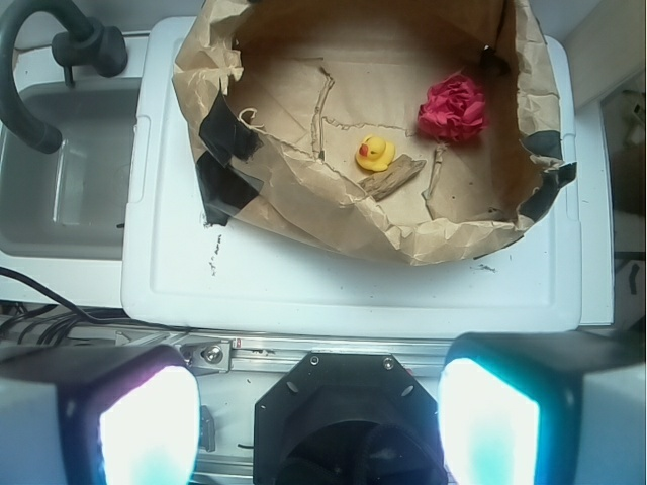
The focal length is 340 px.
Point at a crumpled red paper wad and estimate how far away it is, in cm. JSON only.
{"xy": [453, 108], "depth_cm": 26.5}
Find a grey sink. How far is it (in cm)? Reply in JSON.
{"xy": [72, 172], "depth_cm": 31.3}
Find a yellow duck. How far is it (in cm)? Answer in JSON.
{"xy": [374, 153], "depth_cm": 27.8}
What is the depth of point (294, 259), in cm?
29.1
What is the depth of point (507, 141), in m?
0.276
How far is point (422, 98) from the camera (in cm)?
30.4
